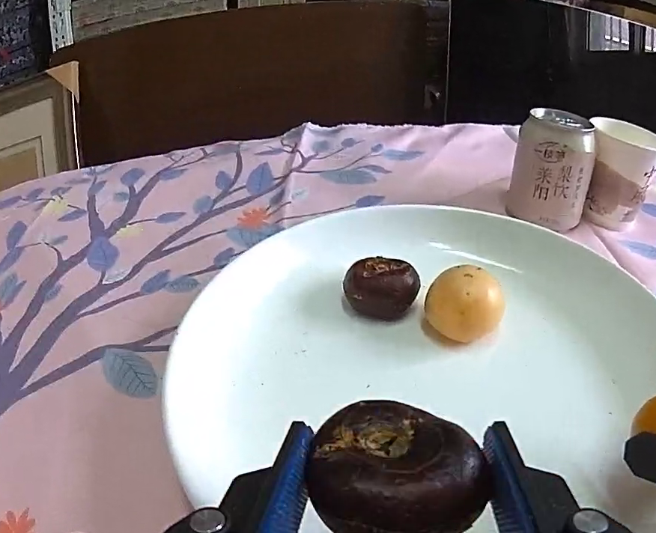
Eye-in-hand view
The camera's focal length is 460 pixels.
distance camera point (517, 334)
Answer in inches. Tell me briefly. From the lens, point (517, 334) is about 9.4 inches away.
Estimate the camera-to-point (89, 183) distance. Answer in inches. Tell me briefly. Point (89, 183) appears at a camera distance of 17.6 inches.
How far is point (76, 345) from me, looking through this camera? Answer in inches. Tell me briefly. Point (76, 345) appears at a camera distance of 9.9 inches.
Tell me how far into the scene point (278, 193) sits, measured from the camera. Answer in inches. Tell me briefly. The z-distance from the camera to point (278, 193) is 15.5 inches.
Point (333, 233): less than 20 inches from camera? Yes.
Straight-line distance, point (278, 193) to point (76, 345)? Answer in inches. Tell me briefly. The estimated distance from point (76, 345) to point (278, 193) is 8.3 inches.
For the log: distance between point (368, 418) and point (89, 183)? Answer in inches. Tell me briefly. Measured in 3D, the distance from point (368, 418) to point (89, 183) is 17.7 inches.
